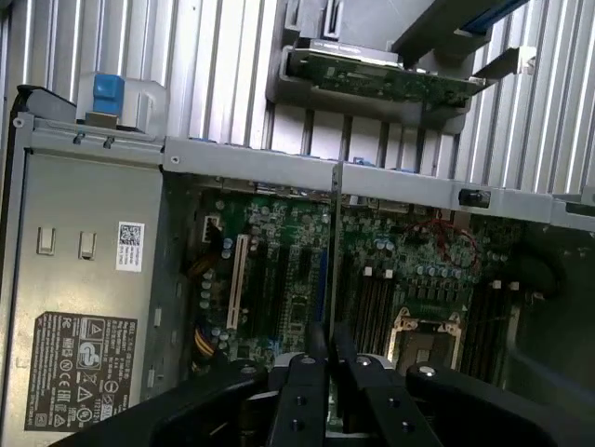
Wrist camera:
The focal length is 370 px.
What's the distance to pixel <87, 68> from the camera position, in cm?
I'd say 33.0cm.

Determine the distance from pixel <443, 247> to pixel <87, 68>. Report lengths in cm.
Roughly 38.0cm.

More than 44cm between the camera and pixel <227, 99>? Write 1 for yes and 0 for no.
0

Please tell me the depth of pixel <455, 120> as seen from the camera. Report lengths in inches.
About 14.9in.

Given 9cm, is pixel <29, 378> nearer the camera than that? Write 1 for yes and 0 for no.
0

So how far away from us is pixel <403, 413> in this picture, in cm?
7.8cm or so.

